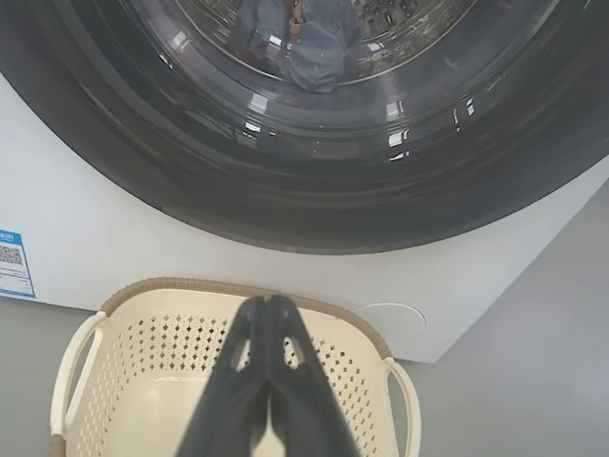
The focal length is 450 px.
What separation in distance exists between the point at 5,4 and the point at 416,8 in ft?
0.953

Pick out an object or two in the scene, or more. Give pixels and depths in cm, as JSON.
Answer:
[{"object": "clothes", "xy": [304, 27], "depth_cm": 36.5}]

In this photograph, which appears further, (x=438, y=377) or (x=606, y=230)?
(x=606, y=230)

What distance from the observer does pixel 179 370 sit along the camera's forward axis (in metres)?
0.493

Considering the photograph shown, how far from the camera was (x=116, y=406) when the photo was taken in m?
0.443

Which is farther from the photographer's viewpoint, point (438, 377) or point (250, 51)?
point (438, 377)

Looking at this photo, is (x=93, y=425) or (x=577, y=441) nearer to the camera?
(x=93, y=425)

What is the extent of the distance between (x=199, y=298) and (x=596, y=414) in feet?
1.874

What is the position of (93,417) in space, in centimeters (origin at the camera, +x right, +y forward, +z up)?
(-18.6, 38.0, -16.7)

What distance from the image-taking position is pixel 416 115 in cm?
34.6

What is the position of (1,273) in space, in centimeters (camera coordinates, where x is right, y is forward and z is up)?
(-31.7, 44.5, -4.7)

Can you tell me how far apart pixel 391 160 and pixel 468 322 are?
28.7 centimetres

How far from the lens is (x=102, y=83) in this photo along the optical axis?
0.284 meters

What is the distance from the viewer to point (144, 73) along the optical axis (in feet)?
0.964

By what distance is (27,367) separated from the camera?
453 mm

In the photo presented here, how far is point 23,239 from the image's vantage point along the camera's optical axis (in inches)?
16.25

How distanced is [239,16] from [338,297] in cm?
29.7

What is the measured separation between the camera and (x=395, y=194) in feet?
1.108
